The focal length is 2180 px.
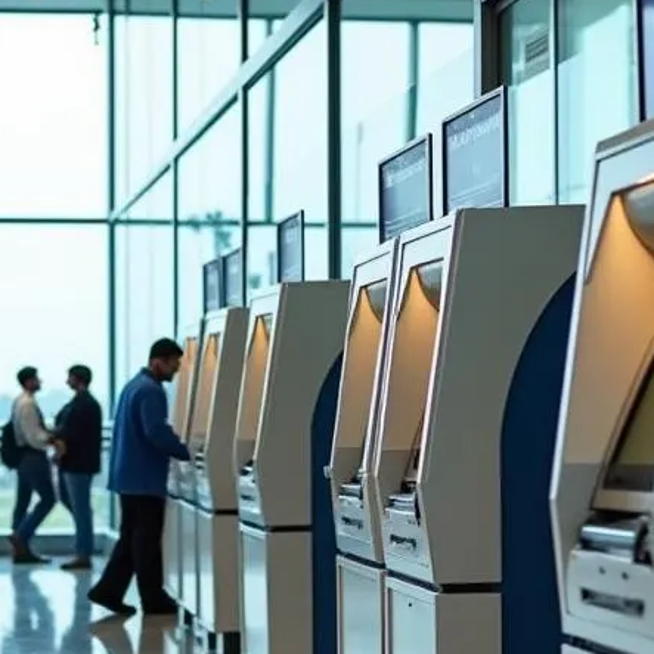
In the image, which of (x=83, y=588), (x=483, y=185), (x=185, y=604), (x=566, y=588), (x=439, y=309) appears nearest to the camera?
(x=566, y=588)

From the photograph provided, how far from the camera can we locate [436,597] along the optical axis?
5.24m

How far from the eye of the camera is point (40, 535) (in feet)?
58.4

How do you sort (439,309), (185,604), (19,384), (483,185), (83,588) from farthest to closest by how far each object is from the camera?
(19,384) → (83,588) → (185,604) → (483,185) → (439,309)

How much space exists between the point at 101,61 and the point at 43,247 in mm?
1652

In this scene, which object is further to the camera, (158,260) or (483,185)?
(158,260)

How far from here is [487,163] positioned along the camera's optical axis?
6.60 meters

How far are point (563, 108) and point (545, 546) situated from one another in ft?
4.55

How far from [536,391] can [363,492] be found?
83cm

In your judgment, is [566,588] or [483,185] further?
[483,185]

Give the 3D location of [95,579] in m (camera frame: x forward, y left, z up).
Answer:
(14.57, 1.56, -1.70)

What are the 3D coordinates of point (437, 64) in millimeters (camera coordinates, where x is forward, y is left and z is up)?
(7528, -378, 896)

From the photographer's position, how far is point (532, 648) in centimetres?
530

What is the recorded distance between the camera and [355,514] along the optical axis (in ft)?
20.4

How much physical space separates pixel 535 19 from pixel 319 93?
296 centimetres

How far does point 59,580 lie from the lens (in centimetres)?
1426

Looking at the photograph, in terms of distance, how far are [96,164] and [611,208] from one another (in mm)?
14760

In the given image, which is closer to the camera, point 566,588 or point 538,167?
point 566,588

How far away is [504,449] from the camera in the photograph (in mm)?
5269

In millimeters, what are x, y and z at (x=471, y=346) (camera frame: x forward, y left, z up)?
(5199, -344, -46)

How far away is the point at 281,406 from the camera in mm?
7858

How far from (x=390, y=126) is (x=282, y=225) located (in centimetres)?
171

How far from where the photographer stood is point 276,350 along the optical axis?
782 centimetres
